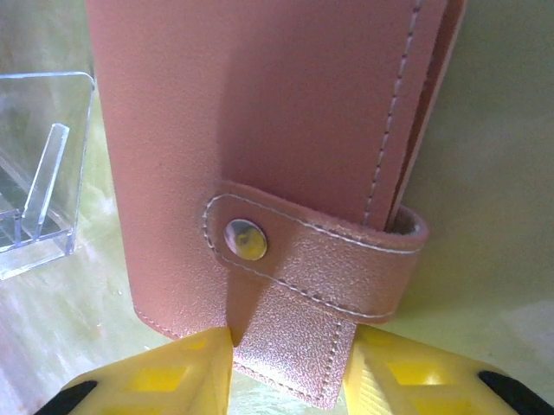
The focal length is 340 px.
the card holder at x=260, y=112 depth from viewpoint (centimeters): 6.3
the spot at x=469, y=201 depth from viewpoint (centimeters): 6.6
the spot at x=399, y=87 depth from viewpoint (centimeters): 5.1
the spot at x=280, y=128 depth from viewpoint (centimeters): 6.2
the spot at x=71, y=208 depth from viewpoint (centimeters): 14.9
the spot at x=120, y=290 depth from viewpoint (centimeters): 15.5
